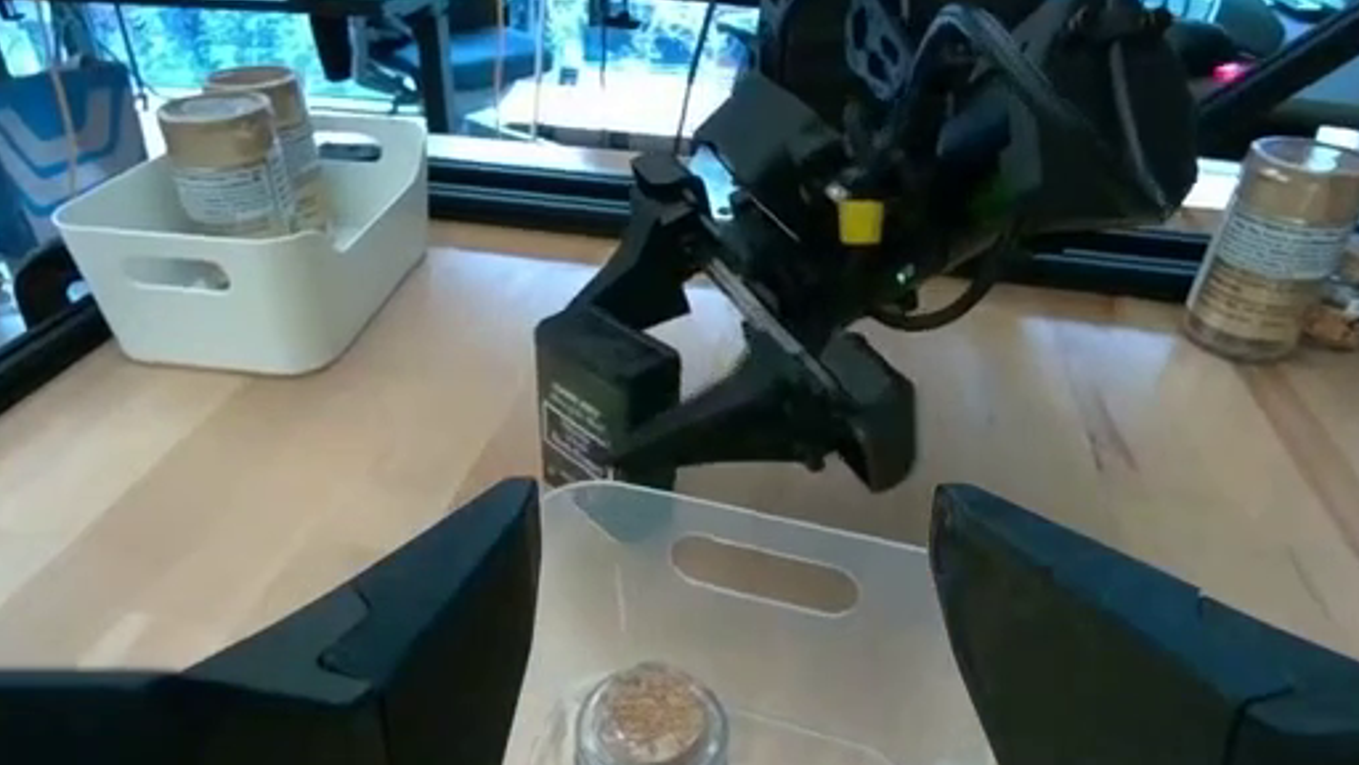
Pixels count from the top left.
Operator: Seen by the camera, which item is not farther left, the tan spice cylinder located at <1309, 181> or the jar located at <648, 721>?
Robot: the tan spice cylinder
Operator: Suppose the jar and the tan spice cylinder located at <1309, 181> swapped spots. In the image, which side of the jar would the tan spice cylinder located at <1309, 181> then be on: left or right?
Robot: left
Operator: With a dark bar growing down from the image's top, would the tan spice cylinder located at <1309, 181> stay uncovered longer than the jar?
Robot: no
